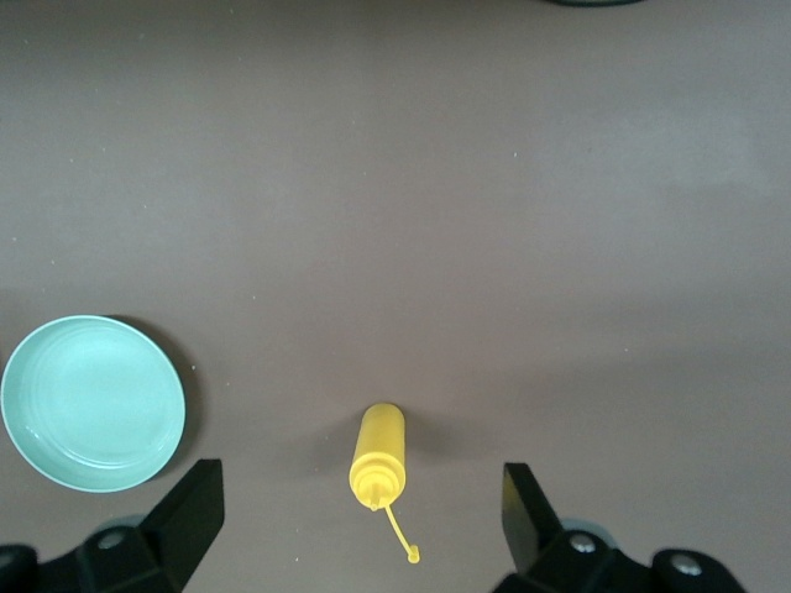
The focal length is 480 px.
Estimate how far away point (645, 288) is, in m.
0.518
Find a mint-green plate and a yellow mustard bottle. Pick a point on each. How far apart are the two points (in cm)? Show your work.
Mint-green plate: at (93, 400), depth ≈ 53.3 cm
Yellow mustard bottle: at (377, 457), depth ≈ 40.5 cm
Gap in the image plane ≈ 32.6 cm
Depth gap = 53.3 − 40.5 = 12.8 cm
Distance = √(gap in the image plane² + depth gap²) = √(32.6² + 12.8²) = 35.0 cm
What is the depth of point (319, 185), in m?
0.506
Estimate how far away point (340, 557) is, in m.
0.560
